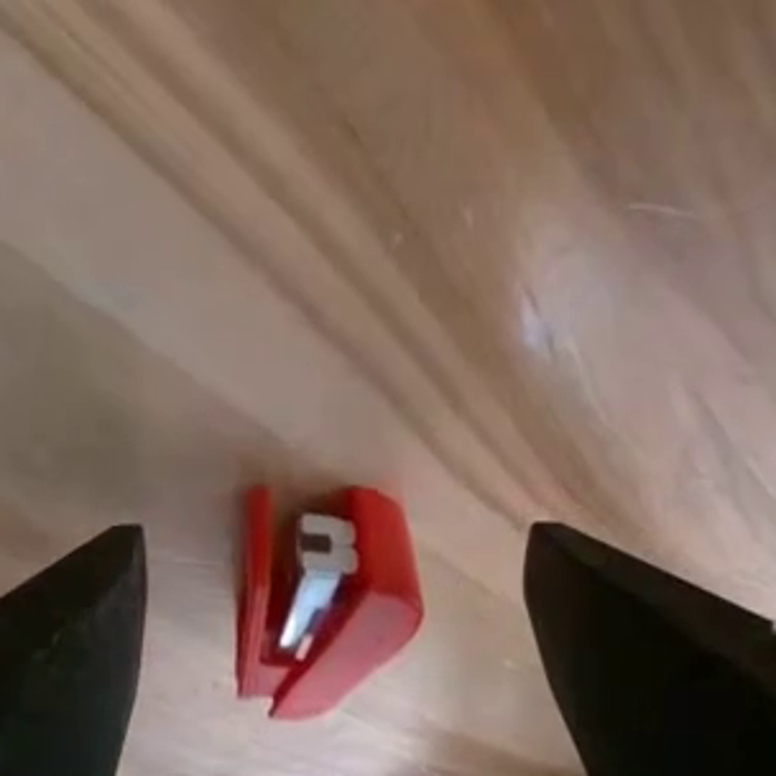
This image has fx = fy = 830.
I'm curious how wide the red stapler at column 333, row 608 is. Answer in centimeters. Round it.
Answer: I'd say 3 cm.
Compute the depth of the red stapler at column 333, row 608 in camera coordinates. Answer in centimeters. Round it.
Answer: That's 11 cm.
